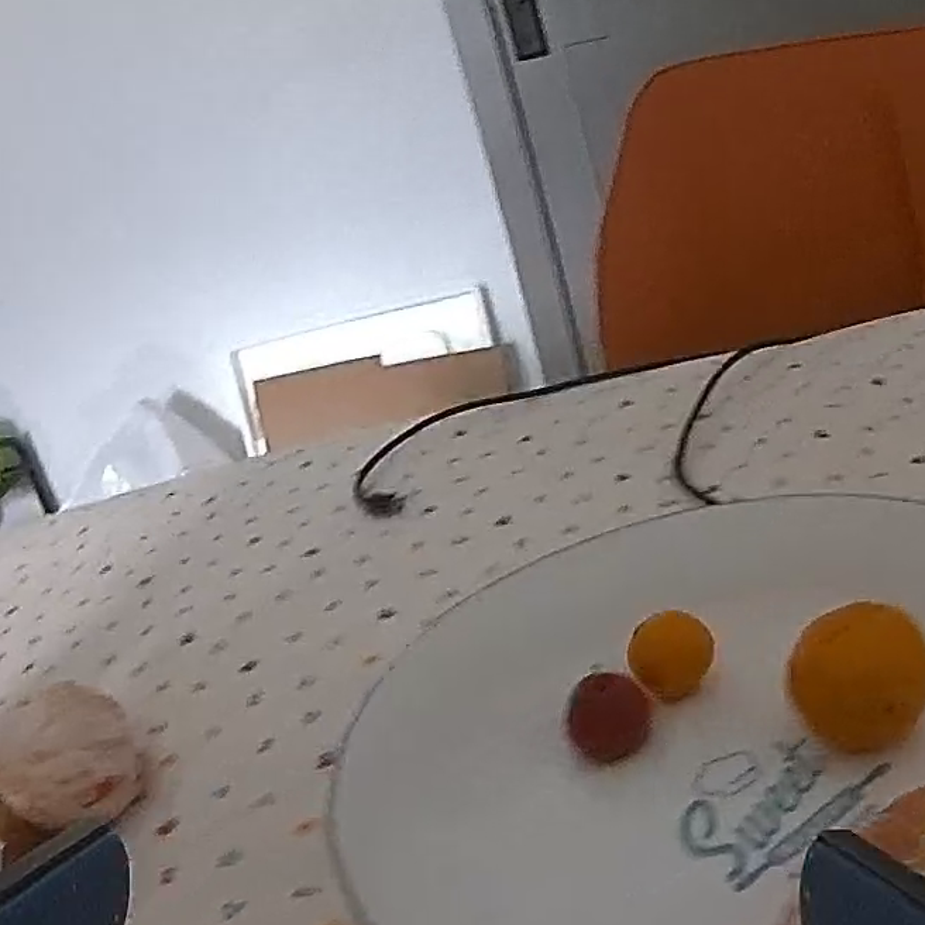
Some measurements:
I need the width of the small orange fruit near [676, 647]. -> About 2.5 cm
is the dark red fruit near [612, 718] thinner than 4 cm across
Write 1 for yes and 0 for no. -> 1
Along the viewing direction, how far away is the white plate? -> About 25.6 cm
